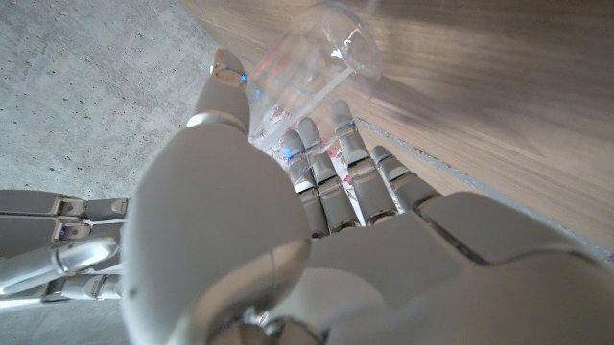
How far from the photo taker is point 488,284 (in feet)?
0.160

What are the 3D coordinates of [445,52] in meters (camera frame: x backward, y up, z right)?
(-0.110, 0.060, 0.074)

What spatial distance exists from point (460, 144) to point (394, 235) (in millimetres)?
142

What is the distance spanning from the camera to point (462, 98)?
0.415 feet

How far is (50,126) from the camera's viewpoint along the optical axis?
1.936 ft

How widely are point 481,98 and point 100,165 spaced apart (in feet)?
3.145

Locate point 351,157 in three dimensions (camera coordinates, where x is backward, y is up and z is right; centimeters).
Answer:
(-12.9, 1.1, 3.0)

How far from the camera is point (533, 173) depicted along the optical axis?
5.23 inches

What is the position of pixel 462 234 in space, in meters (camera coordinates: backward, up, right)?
(-0.061, -0.015, 0.046)

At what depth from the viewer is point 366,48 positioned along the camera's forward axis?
12.9 cm

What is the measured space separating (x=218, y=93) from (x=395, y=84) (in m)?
0.136

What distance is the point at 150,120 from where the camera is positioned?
0.710 metres

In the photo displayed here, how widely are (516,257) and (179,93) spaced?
2.811 ft

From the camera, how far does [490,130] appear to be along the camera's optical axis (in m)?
0.131

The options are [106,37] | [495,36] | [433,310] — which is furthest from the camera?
[106,37]

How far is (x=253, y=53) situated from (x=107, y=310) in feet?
4.248

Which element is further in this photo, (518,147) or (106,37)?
(106,37)

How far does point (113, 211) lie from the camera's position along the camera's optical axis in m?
0.207

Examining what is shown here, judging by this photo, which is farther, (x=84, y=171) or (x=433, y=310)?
(x=84, y=171)

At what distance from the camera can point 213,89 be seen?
85mm

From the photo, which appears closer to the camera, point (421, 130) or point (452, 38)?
point (452, 38)

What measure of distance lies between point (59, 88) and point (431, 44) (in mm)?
853

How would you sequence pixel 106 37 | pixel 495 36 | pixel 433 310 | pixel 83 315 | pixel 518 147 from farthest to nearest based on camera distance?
pixel 83 315 → pixel 106 37 → pixel 518 147 → pixel 495 36 → pixel 433 310
